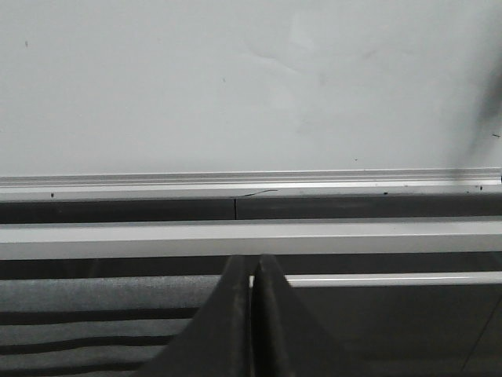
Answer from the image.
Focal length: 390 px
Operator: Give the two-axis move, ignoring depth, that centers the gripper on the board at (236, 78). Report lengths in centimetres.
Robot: Lining the jaws up with the board at (236, 78) requires a translation of 0.6 centimeters left and 4.5 centimeters up.
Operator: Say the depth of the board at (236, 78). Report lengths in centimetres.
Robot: Along the camera's viewing axis, the board at (236, 78) is 21.5 centimeters out.
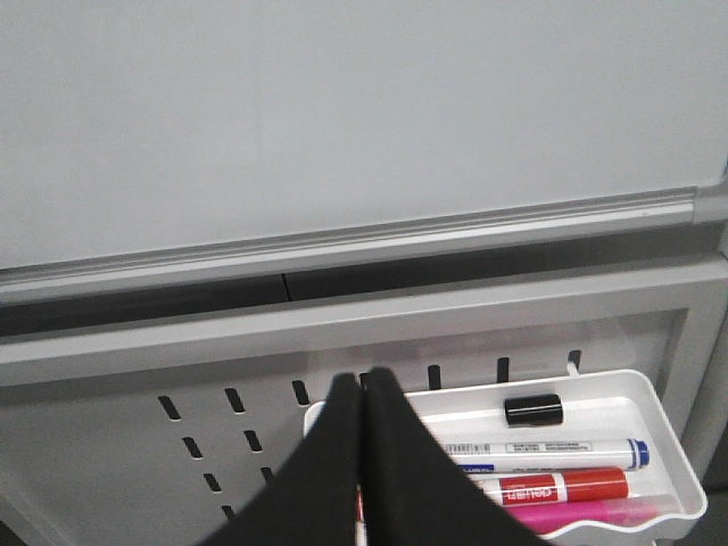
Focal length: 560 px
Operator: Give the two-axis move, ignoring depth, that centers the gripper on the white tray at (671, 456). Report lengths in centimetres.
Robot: Lining the jaws up with the white tray requires a translation of 15.5 centimeters right and 12.2 centimeters down.
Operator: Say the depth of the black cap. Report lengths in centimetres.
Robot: Along the camera's viewing axis, the black cap is 32.0 centimeters out.
